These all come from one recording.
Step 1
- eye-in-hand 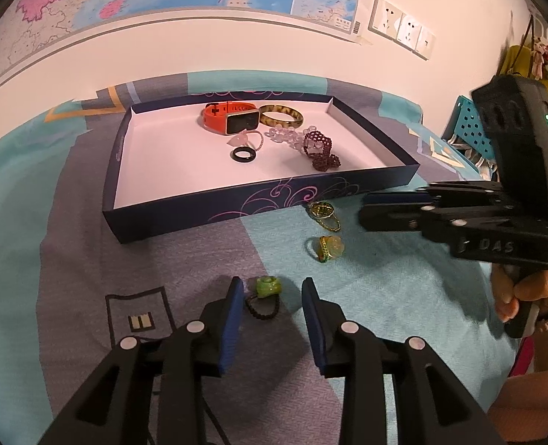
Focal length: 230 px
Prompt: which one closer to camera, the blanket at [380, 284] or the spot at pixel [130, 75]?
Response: The blanket at [380, 284].

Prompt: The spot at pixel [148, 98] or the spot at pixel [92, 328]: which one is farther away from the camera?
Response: The spot at pixel [148, 98].

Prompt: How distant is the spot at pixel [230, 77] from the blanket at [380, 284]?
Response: 13.5 in.

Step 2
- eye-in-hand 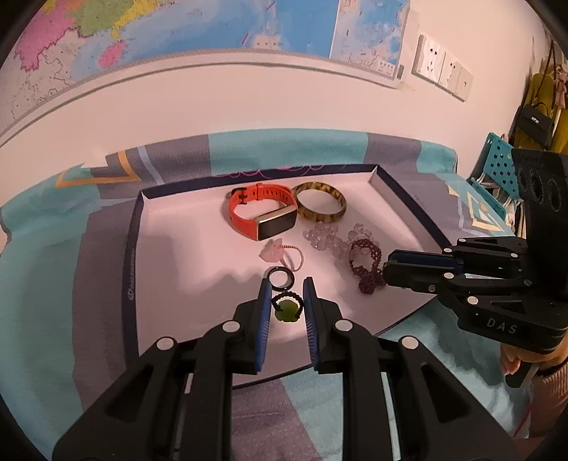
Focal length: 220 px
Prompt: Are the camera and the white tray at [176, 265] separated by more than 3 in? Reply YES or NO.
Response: YES.

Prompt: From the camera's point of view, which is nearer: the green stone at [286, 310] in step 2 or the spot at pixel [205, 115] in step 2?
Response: The green stone at [286, 310] in step 2.

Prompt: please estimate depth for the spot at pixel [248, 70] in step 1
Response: 12.2 in.

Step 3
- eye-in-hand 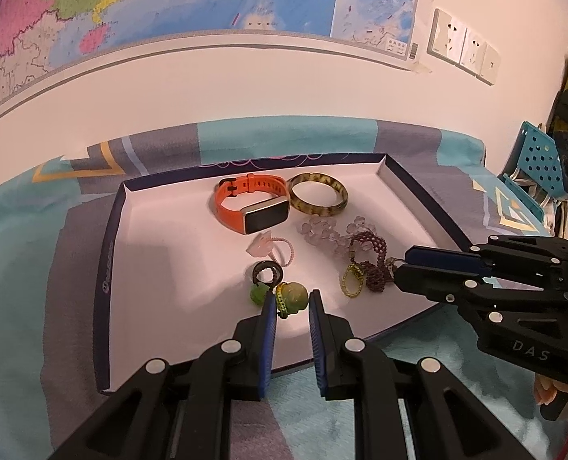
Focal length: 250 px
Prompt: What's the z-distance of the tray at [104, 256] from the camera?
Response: 5.6 in.

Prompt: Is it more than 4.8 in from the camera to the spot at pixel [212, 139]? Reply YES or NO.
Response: YES.

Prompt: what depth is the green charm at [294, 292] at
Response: 4.8 in.

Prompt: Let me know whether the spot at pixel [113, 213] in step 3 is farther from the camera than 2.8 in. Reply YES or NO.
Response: YES.

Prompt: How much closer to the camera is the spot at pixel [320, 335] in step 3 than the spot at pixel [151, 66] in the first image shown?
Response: 6.2 in.

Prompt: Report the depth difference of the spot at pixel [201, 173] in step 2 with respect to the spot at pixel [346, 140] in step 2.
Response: -2.0 in.

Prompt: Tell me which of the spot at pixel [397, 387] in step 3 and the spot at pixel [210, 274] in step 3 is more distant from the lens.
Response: The spot at pixel [210, 274] in step 3.

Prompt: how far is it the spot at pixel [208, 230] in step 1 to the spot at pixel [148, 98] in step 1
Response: 10.2 in.

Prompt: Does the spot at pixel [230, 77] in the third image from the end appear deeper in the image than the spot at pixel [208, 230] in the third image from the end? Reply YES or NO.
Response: YES.

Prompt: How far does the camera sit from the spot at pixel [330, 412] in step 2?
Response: 4.2 in.

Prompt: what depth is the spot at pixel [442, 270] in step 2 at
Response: 4.5 in.

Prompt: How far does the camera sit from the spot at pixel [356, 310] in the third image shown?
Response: 6.5 in.

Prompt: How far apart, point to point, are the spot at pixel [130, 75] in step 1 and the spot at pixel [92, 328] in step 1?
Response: 13.2 in.

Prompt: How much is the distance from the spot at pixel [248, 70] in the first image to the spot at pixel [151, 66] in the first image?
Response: 6.2 in.

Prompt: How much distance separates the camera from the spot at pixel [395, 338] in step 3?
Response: 6.0 in.

